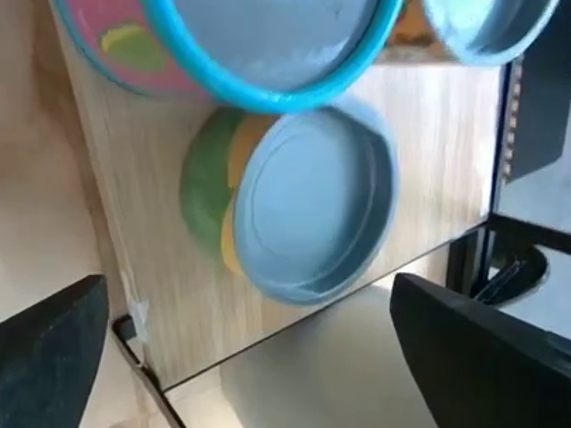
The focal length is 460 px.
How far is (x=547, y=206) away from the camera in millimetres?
2416

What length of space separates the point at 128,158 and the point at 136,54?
0.048 meters

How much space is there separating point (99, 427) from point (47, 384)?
0.515ft

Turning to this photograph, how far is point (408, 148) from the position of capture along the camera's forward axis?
0.217 meters

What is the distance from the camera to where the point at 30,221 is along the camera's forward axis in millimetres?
162

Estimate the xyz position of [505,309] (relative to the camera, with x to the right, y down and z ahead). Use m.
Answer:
(0.149, 0.066, 0.340)

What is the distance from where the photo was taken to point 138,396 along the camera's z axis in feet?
0.690

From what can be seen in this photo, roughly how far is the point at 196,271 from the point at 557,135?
2.403 m

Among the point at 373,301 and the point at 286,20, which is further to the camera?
the point at 373,301

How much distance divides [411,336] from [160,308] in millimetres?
88

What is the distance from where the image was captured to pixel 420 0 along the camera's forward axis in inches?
4.49

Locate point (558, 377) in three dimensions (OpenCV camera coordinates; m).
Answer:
(0.037, 0.022, 0.068)

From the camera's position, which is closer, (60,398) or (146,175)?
(60,398)

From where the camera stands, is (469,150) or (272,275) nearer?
(272,275)

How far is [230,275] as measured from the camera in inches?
6.75

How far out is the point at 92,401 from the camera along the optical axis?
0.644ft

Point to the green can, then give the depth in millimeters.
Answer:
(313, 201), 157 millimeters

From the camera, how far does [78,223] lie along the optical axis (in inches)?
6.82
